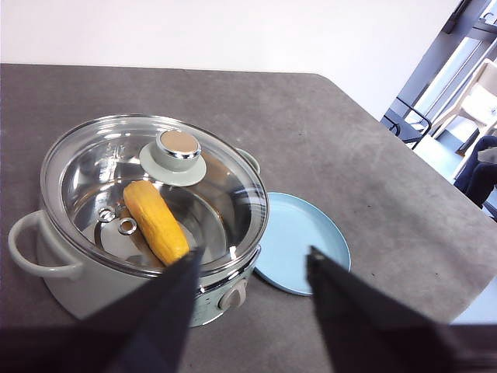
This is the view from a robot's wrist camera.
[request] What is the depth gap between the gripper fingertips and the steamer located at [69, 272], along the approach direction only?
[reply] 0.145 m
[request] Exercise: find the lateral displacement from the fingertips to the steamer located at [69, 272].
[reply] left 0.159 m
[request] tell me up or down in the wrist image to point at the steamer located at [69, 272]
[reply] down
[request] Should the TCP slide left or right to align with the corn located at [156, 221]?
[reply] left
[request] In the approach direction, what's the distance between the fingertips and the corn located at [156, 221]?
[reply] 0.261 m
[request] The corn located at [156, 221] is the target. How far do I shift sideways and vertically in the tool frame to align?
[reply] left 0.115 m, down 0.113 m
